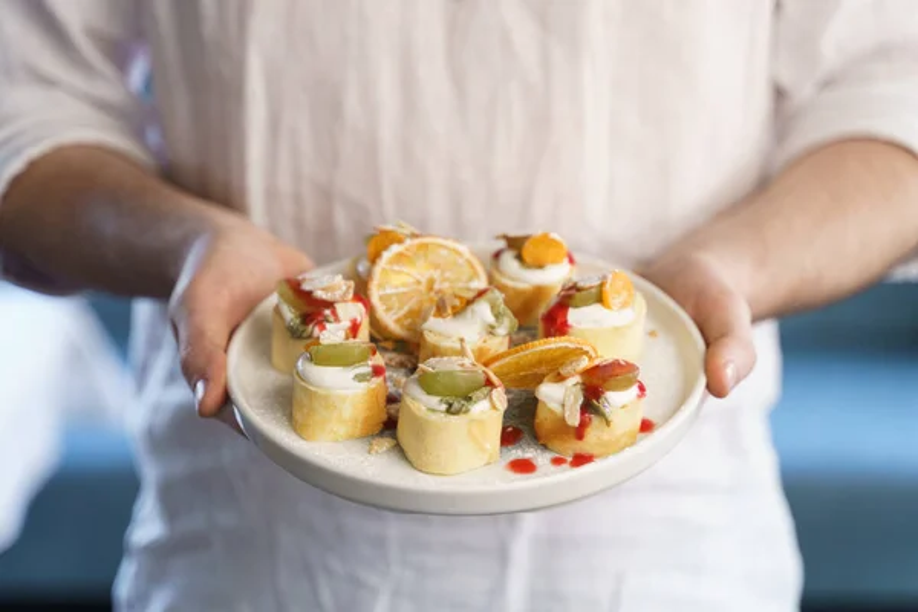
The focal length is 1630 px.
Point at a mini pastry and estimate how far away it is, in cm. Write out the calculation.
Position in the image: (450, 416)
Endpoints: (439, 473), (462, 357)
Span in the image = sqrt((462 - 439)^2 + (473 - 357)^2) = 118 px
Actual span: about 5.9 cm
Depth = focal length * actual span / span in the image = 1630 * 5.9 / 118 = 81.5 cm
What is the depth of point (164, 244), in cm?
96.3
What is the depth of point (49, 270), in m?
1.014
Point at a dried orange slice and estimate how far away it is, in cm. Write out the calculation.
Position in the image: (418, 283)
Endpoints: (371, 314), (468, 250)
Span in the image = sqrt((468 - 371)^2 + (314 - 250)^2) = 116 px
Actual span: about 6.7 cm
Depth = focal length * actual span / span in the image = 1630 * 6.7 / 116 = 94.1 cm
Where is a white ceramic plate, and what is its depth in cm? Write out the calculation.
Position in the image: (494, 478)
Endpoints: (251, 436), (696, 409)
Span in the image = sqrt((696 - 251)^2 + (436 - 409)^2) = 446 px
Actual span: about 22.1 cm
Depth = focal length * actual span / span in the image = 1630 * 22.1 / 446 = 80.8 cm
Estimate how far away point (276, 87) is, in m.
0.948
